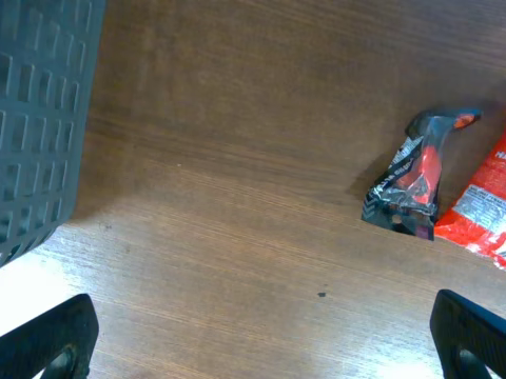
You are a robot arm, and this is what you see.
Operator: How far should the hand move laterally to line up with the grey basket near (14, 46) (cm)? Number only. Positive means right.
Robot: -16.7
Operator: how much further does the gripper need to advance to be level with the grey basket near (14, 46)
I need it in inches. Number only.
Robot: 6.8
